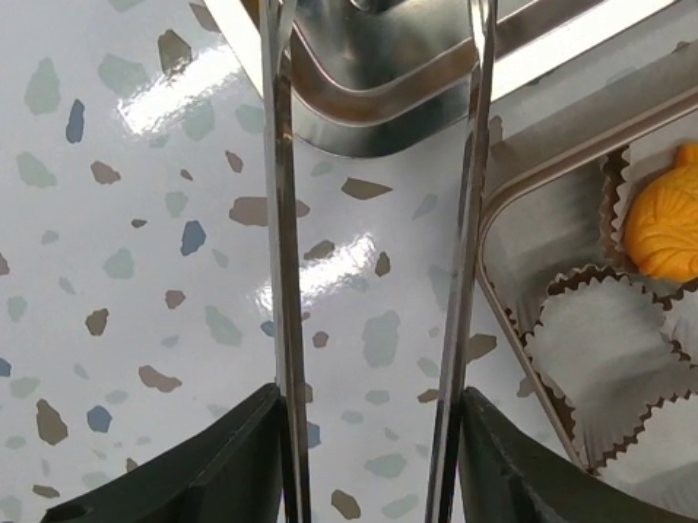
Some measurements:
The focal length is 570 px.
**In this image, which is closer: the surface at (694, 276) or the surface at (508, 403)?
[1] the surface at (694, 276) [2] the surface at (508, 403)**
1

